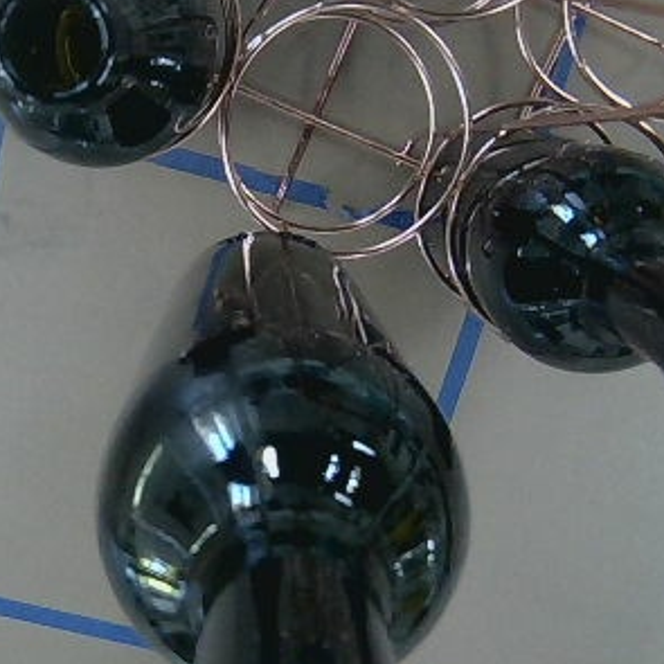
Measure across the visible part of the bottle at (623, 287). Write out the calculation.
True span ≈ 6.7 cm
Endpoints: (604, 370), (653, 157)
Span in the image = √((653 - 604)² + (370 - 157)²) = 219 px
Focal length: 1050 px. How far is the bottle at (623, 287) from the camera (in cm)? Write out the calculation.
Depth = focal length · true span / span in the image = 1050 · 6.7 / 219 = 32.1 cm
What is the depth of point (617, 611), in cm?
53.7
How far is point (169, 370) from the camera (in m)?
0.210
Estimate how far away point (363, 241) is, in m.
0.486
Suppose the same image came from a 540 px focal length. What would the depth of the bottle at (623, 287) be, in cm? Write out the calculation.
Depth = focal length · true span / span in the image = 540 · 6.7 / 219 = 16.5 cm
